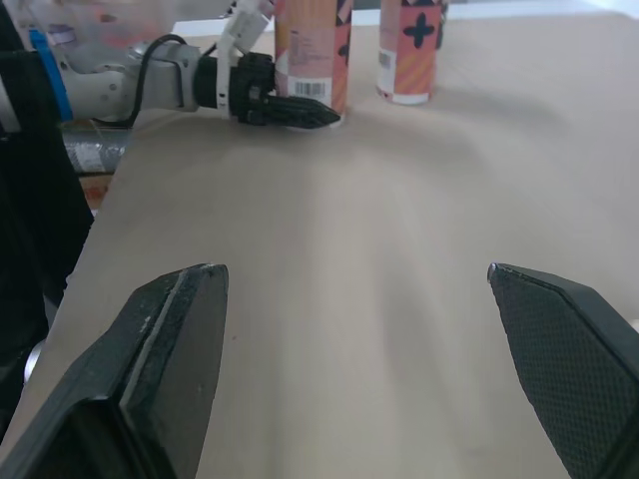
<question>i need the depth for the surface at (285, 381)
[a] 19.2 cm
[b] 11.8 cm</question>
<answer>a</answer>
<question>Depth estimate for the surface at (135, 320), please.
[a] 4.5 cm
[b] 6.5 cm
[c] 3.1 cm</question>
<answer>b</answer>
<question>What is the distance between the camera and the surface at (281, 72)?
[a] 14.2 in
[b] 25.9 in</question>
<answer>a</answer>
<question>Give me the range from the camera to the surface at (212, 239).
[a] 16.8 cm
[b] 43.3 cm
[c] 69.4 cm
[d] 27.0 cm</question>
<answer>d</answer>
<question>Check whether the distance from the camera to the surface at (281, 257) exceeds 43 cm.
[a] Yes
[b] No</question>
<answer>b</answer>
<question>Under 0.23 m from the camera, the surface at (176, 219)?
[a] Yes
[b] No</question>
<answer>b</answer>
